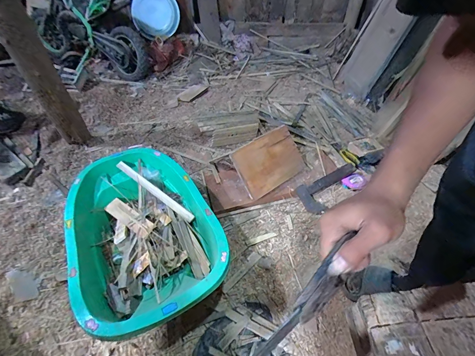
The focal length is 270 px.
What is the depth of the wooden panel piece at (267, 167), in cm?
106.8
